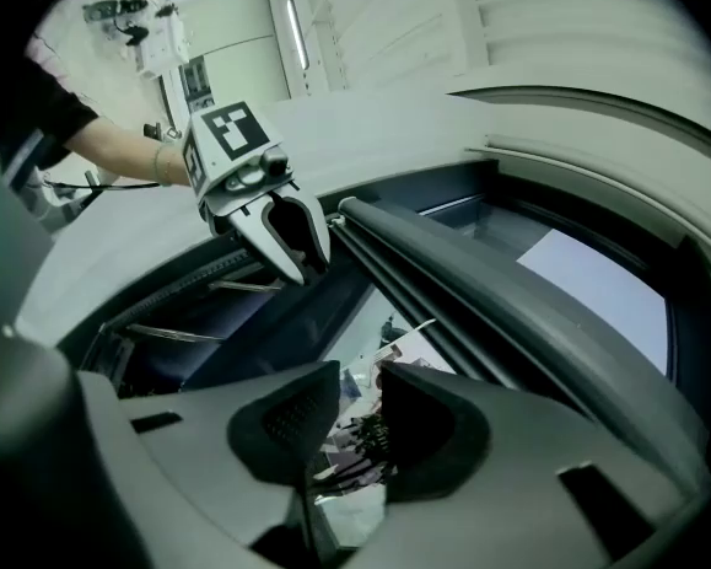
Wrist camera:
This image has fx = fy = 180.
Let me know the depth of the bar at pixel (490,293).
(a) 81 millimeters (b) 140 millimeters (c) 240 millimeters
b

depth from camera for the surface at (284,343)
(a) 163 millimeters (b) 550 millimeters (c) 300 millimeters
b

Which has the lower depth value, the surface at (388,289) or the surface at (346,132)?
(a) the surface at (346,132) (b) the surface at (388,289)
b

Tell me how far into the scene the surface at (394,108) sits, measured from the camera.
(a) 357 millimeters (b) 210 millimeters
a

Estimate how far the bar at pixel (490,293) lies from the surface at (284,343) in the physical scene.
(a) 561 millimeters (b) 70 millimeters (c) 140 millimeters (d) 280 millimeters
a

Next: depth of the surface at (416,143) minus depth of the surface at (407,290).
(a) 236 millimeters (b) 138 millimeters
a

Measure the surface at (388,289) to the surface at (416,143), straight line.
(a) 727 millimeters (b) 488 millimeters
b

